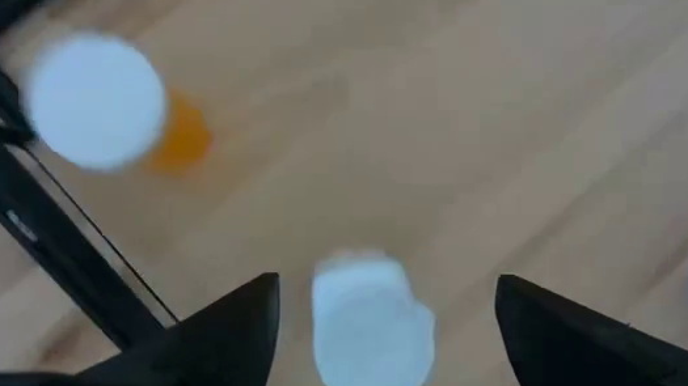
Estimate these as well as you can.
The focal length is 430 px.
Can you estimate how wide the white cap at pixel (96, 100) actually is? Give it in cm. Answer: 4.5 cm
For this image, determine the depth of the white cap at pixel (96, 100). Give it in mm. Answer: 143 mm
